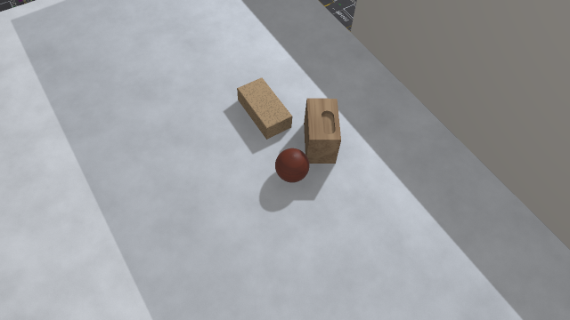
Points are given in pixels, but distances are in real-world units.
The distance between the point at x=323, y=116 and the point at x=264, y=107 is 8.5 centimetres.
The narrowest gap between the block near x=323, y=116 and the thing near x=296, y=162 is 0.4 centimetres.
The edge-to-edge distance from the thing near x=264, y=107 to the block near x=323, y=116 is 1.7 centimetres.
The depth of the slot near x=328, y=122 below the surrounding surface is 0.6 centimetres.
